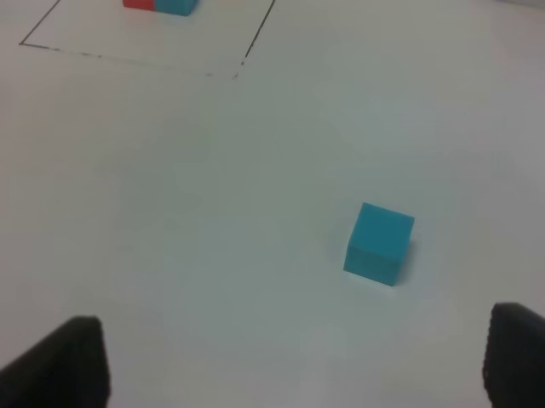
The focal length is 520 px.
Does the blue cube have a width larger than 30mm? Format: JSON
Answer: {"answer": true}
